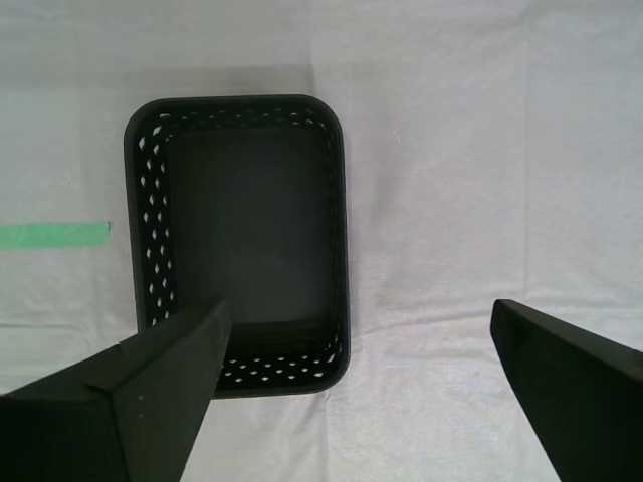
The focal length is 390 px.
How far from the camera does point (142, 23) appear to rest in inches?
11.31

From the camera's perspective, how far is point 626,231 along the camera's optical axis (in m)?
0.319

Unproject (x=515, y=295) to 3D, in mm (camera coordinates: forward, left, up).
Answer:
(319, -154, -43)

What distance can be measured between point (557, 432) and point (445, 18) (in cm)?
30.5

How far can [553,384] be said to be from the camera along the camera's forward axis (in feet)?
0.268

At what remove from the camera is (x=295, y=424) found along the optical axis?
0.319 metres

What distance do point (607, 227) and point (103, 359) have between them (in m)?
0.368

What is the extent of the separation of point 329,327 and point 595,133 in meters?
0.264

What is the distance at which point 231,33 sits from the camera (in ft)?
0.953

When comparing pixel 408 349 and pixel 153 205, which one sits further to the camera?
pixel 408 349

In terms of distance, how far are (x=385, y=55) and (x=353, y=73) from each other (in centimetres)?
2.8

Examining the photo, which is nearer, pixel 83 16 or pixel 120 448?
pixel 120 448

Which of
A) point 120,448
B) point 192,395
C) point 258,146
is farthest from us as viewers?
point 258,146

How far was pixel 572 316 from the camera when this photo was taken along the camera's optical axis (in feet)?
1.060

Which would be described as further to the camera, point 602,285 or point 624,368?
point 602,285

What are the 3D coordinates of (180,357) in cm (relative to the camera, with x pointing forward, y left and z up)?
(7.7, 2.9, -2.3)

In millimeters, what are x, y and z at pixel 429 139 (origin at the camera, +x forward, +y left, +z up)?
(304, -79, 82)

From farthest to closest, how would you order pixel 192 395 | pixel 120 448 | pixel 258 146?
pixel 258 146
pixel 192 395
pixel 120 448

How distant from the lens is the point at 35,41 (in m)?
0.285

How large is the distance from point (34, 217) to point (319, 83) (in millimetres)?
241

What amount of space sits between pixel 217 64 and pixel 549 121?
261 mm

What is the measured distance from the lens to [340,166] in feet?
0.821

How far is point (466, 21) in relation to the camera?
0.297 m
